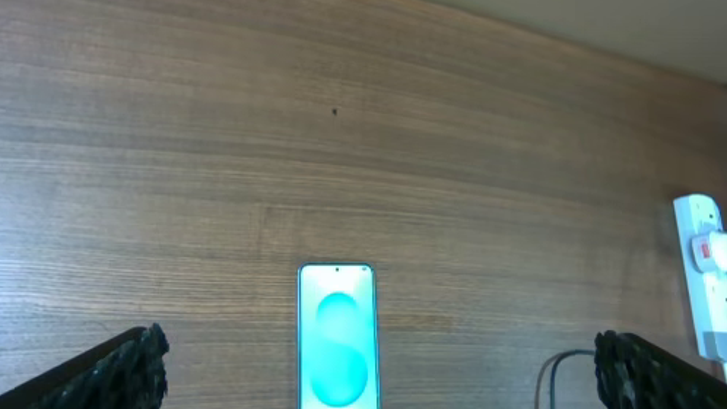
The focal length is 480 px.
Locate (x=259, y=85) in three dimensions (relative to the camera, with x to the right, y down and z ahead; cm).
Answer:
(-10.2, -11.7, 46.5)

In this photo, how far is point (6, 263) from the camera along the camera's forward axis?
0.363 metres

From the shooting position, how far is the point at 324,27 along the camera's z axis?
507mm

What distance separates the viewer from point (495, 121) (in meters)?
0.547

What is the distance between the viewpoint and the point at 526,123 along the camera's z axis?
562mm

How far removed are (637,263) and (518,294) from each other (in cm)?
18.2

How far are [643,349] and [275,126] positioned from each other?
1.347 ft

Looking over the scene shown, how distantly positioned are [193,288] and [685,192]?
627mm

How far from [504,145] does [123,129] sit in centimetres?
39.2

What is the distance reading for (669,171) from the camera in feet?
2.036

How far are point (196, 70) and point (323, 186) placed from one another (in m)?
0.161

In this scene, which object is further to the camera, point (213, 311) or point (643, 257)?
point (643, 257)

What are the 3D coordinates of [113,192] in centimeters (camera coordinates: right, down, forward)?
(-20.6, -1.1, 39.9)

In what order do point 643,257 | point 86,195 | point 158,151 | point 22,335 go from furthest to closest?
point 643,257
point 158,151
point 86,195
point 22,335

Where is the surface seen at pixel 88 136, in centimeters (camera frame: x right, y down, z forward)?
(-23.0, -5.7, 40.4)

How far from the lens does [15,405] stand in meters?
0.067

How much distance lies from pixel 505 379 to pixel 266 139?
1.080ft

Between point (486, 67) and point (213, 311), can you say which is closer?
point (213, 311)

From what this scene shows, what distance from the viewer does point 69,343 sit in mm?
362

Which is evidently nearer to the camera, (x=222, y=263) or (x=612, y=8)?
(x=222, y=263)

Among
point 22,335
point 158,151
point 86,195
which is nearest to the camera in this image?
point 22,335

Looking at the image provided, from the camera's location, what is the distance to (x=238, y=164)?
0.438m

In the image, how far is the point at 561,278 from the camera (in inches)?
20.35
